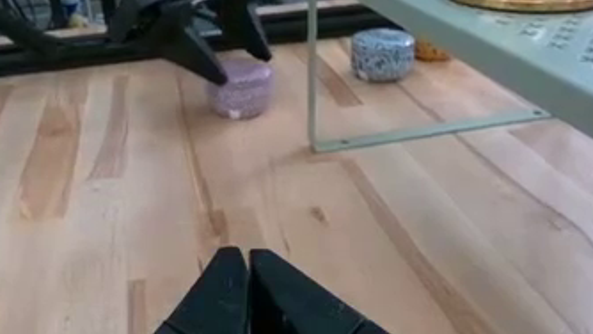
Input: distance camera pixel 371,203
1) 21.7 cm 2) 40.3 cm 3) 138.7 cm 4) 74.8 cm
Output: 2) 40.3 cm
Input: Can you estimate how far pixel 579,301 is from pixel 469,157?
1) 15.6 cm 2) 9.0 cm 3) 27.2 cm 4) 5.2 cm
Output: 1) 15.6 cm
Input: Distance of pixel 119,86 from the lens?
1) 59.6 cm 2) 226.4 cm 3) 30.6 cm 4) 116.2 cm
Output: 1) 59.6 cm
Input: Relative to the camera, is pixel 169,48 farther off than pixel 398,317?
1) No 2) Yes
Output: 2) Yes
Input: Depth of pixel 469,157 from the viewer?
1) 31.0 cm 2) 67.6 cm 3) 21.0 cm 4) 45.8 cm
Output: 4) 45.8 cm
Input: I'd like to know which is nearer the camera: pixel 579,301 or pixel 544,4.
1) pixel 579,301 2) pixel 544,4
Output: 2) pixel 544,4
